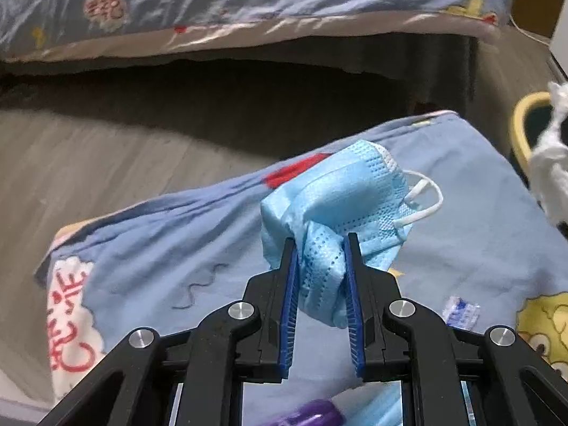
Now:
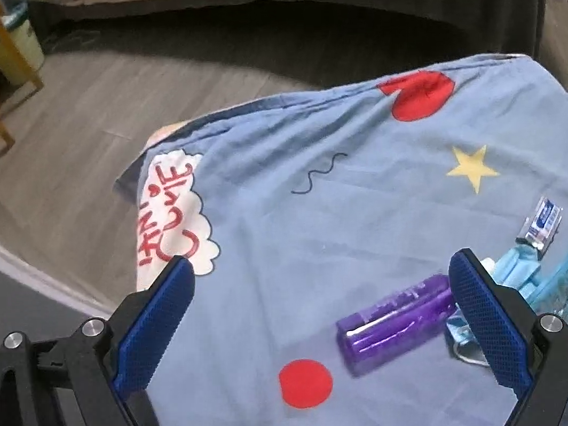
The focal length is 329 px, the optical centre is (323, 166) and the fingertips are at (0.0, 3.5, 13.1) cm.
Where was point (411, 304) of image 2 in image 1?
out of view
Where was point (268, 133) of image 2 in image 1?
[150, 242]
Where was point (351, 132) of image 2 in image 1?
[231, 240]
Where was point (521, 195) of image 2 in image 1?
[430, 295]
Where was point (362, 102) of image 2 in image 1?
[245, 202]
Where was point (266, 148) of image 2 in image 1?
[147, 260]
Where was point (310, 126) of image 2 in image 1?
[190, 234]
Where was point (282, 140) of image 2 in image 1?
[163, 251]
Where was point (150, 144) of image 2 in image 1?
[54, 245]
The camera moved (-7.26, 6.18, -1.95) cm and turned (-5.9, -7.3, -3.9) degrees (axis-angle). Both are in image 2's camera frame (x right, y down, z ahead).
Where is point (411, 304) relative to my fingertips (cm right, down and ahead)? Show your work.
In image 1: out of view, so can't triangulate
Depth ≈ 19.6 cm
Right of the camera ≈ 5.8 cm
Down from the camera ≈ 9.1 cm
From the fingertips = (right, down, depth) - fingertips = (5.8, 9.1, 19.6) - (0.0, 3.5, 13.1) = (5.8, 5.6, 6.5) cm
Is that point where the fingertips would close? no
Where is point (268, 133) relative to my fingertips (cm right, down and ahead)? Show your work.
In image 1: (150, 242)
Lens distortion: too large to triangulate
Depth ≈ 30.5 cm
Right of the camera = (x - centre x) * depth / focal length = (268 - 323) * 30.5 / 329 = -5.1 cm
Down from the camera = (y - centre y) * depth / focal length = (133 - 166) * 30.5 / 329 = -3.1 cm
From the fingertips = (right, down, depth) - fingertips = (-5.1, -3.1, 30.5) - (0.0, 3.5, 13.1) = (-5.1, -6.6, 17.4) cm
Is that point where the fingertips would close? no
